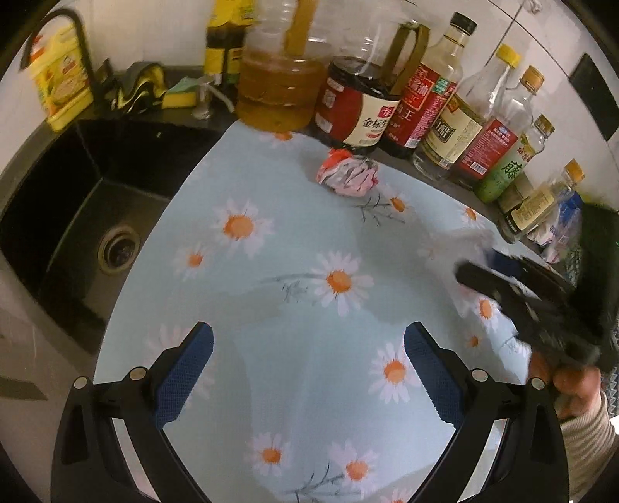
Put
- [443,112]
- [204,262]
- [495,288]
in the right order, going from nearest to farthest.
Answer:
1. [495,288]
2. [204,262]
3. [443,112]

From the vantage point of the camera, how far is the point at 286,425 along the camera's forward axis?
152 mm

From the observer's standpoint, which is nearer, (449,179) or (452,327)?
(452,327)

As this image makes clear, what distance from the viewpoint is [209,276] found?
0.626ft

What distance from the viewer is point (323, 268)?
8.55 inches

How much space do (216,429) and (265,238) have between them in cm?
17.1

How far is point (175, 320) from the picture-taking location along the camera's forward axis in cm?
16.8

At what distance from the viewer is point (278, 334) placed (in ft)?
0.602

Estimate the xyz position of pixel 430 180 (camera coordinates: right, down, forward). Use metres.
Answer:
(0.182, -0.119, 0.318)

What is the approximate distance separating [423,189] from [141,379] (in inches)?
14.09

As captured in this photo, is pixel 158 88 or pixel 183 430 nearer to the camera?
pixel 183 430

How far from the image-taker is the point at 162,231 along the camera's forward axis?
0.195m

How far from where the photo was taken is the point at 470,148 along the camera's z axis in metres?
0.271

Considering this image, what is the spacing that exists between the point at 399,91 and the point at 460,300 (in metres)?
0.254

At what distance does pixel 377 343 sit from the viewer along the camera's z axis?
0.197 meters

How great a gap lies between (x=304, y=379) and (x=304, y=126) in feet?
1.018

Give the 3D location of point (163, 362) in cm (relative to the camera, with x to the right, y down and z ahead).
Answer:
(-5.6, 4.0, 7.2)
